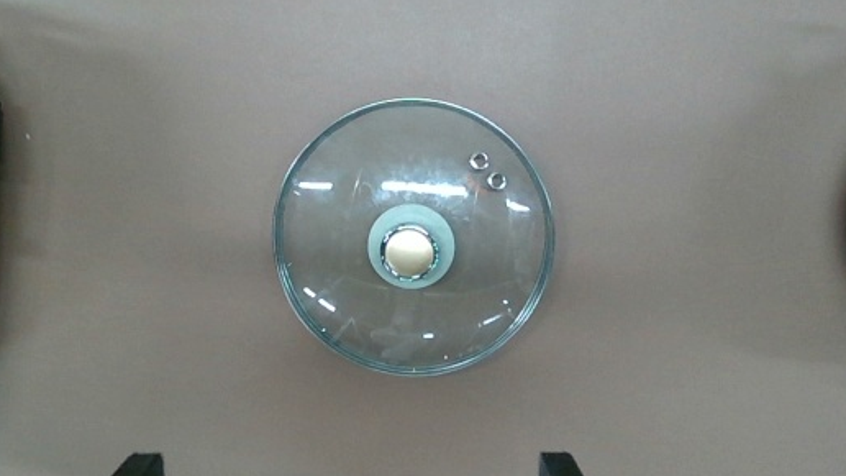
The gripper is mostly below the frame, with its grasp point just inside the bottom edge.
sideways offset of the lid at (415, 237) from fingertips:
right by 3 cm
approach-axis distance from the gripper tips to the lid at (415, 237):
38 cm
